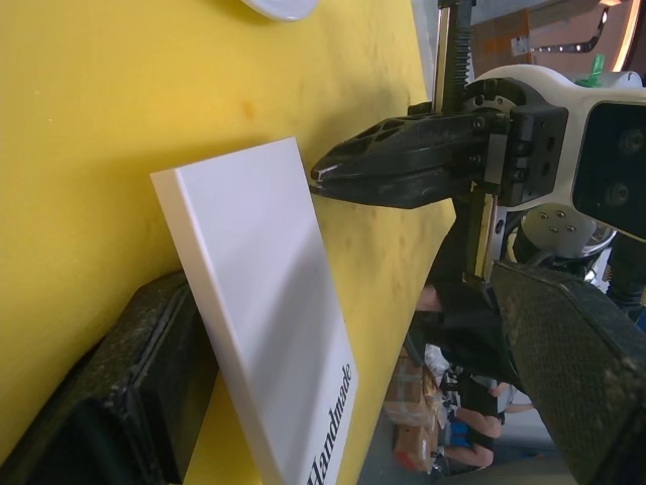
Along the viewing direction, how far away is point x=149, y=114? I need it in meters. I'd estimate 0.080 meters.
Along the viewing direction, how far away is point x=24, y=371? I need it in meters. I'd estimate 0.061 meters.
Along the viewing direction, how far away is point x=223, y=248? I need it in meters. I'd estimate 0.072 meters.
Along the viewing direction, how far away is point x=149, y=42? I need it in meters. I'd estimate 0.080 meters.
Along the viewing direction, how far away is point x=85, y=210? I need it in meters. I'd estimate 0.069 meters.
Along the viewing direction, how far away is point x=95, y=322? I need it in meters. I'd estimate 0.069 meters.
